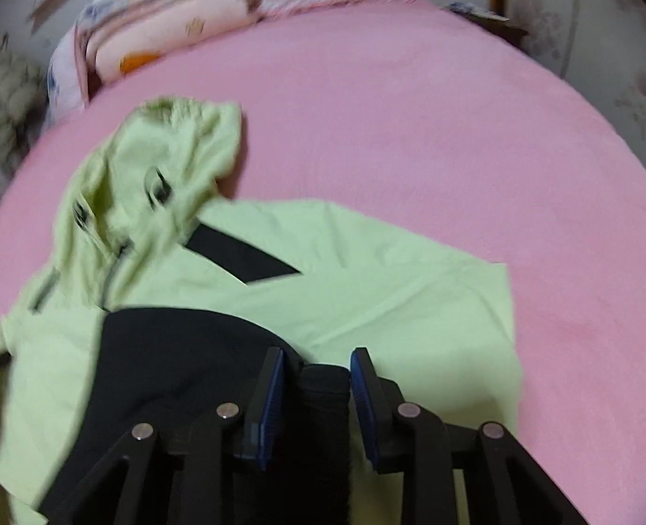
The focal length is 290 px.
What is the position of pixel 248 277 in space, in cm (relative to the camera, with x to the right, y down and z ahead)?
(-4.7, 0.9, 17.9)

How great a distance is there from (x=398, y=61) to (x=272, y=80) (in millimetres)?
207

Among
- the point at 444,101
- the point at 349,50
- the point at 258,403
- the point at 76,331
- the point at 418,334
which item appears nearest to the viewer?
the point at 258,403

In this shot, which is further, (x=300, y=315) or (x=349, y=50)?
(x=349, y=50)

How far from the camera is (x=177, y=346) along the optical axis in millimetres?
154

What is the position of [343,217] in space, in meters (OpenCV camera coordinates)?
(0.014, -0.032, 0.200)

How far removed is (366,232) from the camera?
19.1cm

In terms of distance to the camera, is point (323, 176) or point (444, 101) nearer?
point (323, 176)

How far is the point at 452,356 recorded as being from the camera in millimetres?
131

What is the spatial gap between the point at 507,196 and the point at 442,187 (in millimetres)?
60

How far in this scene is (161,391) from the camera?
13.9 cm

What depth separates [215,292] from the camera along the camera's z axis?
6.95 inches

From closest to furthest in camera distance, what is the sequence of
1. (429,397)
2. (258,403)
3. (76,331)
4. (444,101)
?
(258,403) < (429,397) < (76,331) < (444,101)

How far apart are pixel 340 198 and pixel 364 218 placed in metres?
0.03

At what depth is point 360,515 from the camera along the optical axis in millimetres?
95

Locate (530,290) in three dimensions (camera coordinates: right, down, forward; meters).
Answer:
(0.139, 0.016, 0.154)

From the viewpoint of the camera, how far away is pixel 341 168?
23.6 cm

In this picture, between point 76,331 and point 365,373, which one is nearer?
point 365,373

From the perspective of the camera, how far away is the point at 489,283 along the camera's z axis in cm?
15.8

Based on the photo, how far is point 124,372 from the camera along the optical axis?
147 millimetres

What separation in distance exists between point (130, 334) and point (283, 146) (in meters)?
0.22

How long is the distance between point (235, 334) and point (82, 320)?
0.16m

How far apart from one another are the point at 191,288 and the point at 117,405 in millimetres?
99
